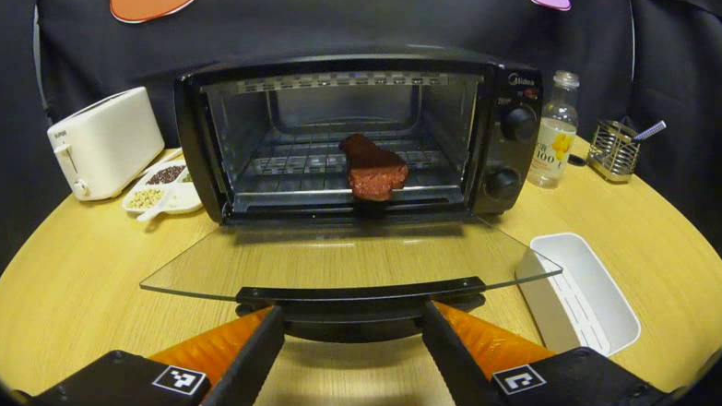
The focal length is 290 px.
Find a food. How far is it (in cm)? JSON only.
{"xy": [374, 168], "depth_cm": 29.9}
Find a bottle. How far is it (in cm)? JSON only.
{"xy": [554, 141], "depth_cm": 33.6}
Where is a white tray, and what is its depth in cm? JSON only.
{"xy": [581, 292], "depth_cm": 19.9}
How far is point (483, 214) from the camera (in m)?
0.330
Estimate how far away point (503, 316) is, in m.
0.204
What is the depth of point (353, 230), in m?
0.320
